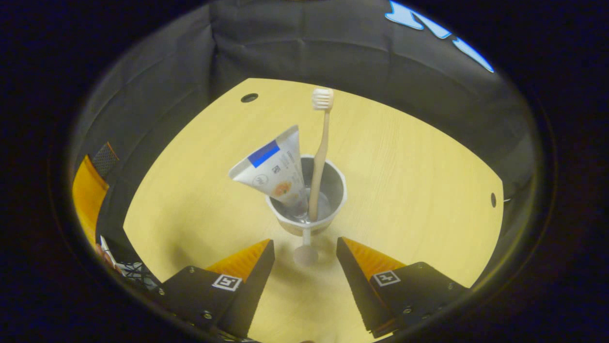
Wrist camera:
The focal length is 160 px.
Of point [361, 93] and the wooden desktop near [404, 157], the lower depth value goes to the wooden desktop near [404, 157].
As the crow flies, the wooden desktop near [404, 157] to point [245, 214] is 393 millimetres.
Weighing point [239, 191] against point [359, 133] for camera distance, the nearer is point [239, 191].
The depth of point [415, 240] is 226 millimetres.
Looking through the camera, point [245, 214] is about 279 millimetres away.
